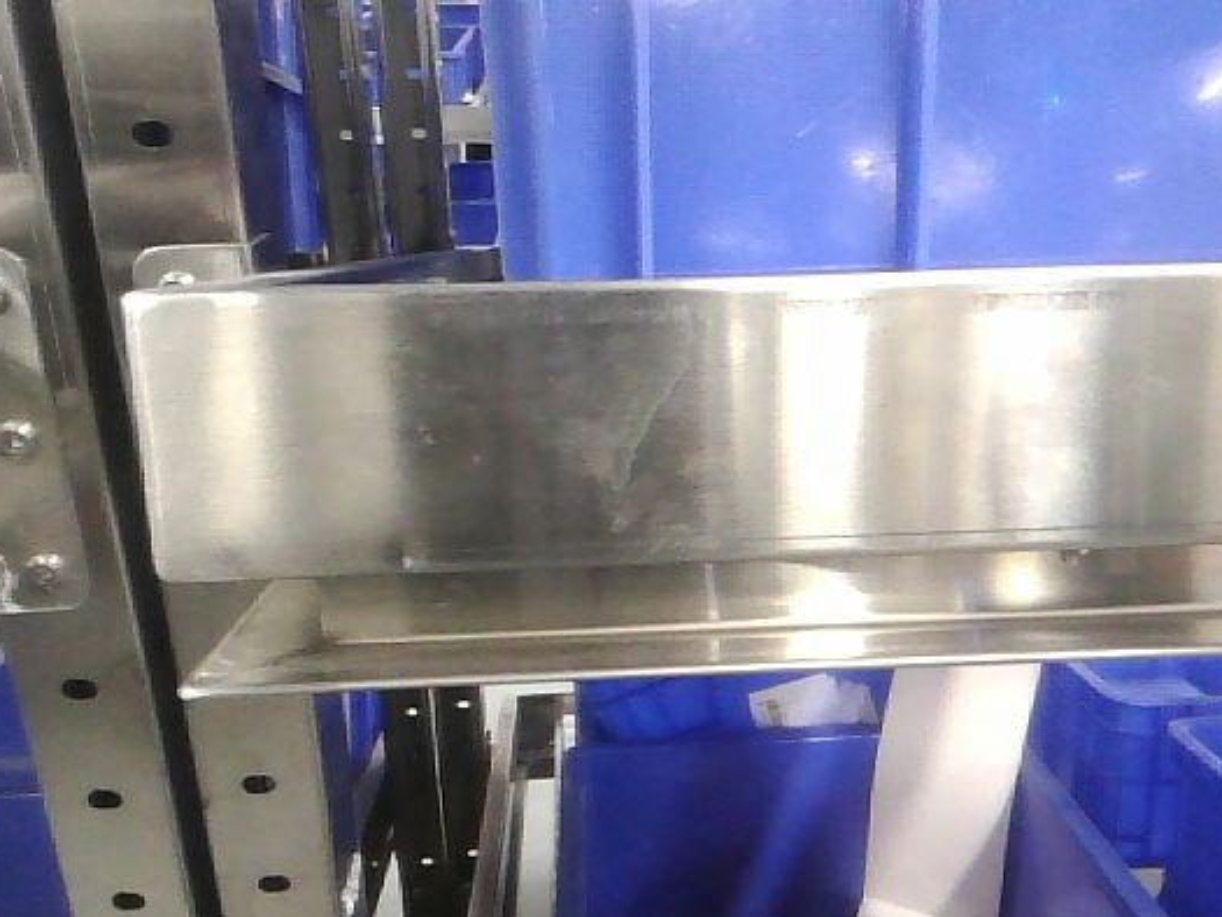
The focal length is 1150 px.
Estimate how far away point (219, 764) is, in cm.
45.3
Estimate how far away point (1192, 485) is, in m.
0.286
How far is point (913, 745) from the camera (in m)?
0.881
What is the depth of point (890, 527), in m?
0.283
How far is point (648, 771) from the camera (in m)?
0.903
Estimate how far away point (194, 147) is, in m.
0.368
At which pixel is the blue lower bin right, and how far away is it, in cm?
(1195, 911), 91.1 cm
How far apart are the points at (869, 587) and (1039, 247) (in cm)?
9.9
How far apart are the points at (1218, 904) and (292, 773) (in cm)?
75.3
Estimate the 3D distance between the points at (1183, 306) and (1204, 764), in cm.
71.4
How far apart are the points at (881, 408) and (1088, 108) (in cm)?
8.9
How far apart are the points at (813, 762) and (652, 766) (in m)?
0.126
